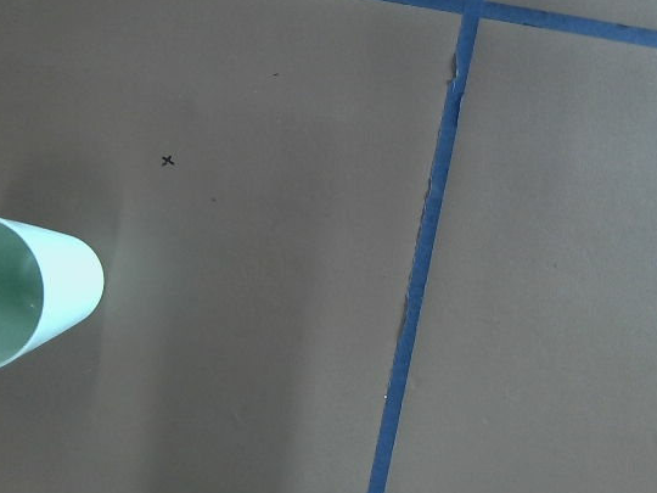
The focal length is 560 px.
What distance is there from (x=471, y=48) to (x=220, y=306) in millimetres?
218

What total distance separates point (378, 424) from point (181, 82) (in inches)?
9.51

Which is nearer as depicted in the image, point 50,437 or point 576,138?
point 576,138

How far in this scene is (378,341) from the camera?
0.342m

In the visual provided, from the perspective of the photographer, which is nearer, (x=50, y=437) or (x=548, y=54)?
(x=548, y=54)

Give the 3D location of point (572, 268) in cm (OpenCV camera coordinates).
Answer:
(14.6, 1.3, 33.4)

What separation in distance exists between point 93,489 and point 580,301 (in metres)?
0.322

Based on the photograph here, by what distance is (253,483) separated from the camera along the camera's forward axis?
34.7cm

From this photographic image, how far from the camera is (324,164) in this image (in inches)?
13.47

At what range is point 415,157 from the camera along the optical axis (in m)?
0.339

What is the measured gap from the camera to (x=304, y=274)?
13.54 inches

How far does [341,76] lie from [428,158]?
0.073 metres

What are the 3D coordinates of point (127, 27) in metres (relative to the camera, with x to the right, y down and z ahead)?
(-0.124, -0.135, 0.348)

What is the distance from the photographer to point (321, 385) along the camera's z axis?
34.4cm

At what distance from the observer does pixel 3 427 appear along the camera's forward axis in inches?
14.03

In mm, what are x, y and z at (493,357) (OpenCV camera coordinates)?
(99, 67, 338)

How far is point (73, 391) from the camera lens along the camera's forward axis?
0.353m

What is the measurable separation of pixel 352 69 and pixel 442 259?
0.127m

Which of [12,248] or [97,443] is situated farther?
[97,443]

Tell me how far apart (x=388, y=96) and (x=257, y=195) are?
10.0cm

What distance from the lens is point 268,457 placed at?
0.347 meters
